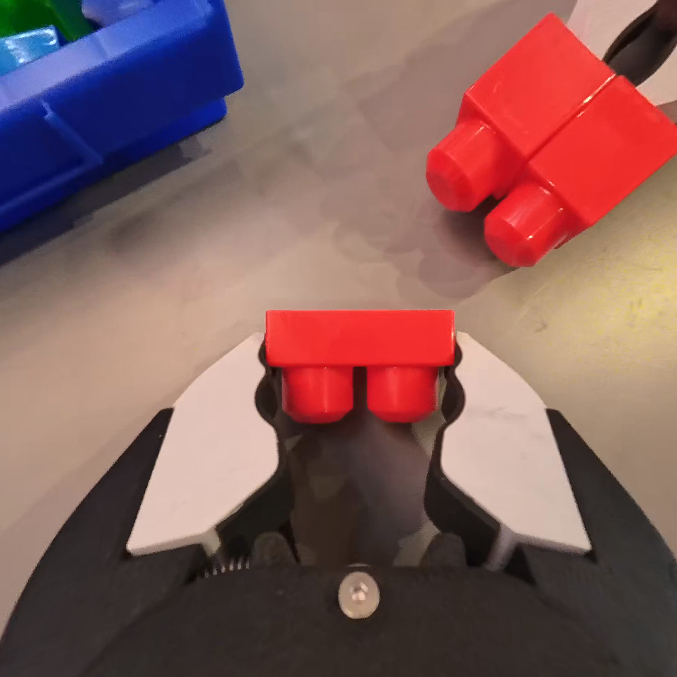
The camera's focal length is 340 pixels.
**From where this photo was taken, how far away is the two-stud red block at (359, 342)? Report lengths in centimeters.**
11.2 cm

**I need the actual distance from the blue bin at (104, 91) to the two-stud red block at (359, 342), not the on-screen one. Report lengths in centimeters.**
11.6 cm

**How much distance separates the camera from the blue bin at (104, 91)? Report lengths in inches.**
4.7 in

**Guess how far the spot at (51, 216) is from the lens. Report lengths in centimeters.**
16.3 cm

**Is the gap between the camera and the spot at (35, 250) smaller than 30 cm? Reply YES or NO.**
YES

